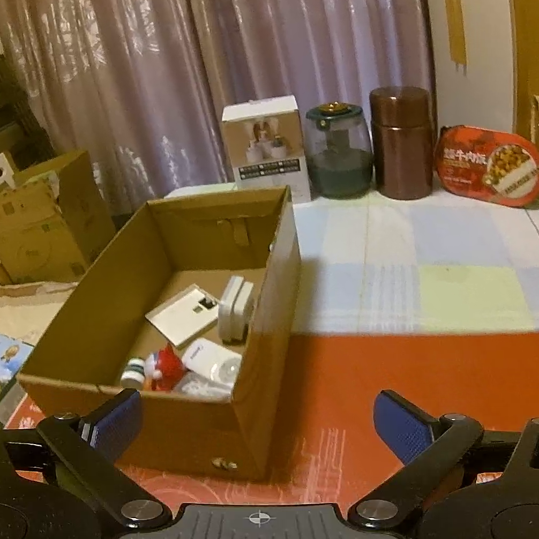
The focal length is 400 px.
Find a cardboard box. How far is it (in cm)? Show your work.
Pixel: (264, 143)
Opposite edges: (229, 158), (303, 147)
Span in pixels = sqrt((303 - 229)**2 + (158 - 147)**2) = 75 px
Real span ~ 13.0 cm
Distance from the camera = focal length * real span / span in pixels = 400 * 13.0 / 75 = 69.3 cm
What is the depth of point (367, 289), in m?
0.514
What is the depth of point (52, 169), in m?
1.210
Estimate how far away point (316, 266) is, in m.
0.575
